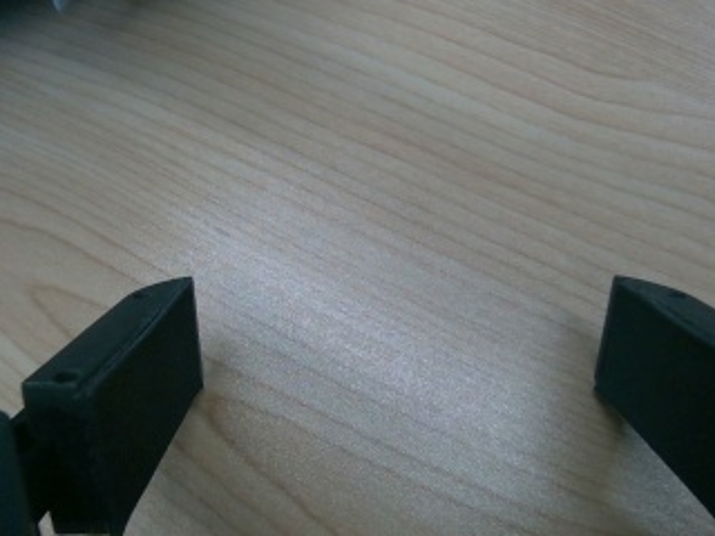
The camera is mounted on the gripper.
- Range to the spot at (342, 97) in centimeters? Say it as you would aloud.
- thirteen centimetres
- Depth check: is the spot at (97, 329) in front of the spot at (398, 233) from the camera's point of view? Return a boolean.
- true
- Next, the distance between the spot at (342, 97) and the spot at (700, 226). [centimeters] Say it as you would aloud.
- nine centimetres
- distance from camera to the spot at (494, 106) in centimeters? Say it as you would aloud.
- thirteen centimetres
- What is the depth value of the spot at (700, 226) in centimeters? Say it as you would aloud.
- eleven centimetres
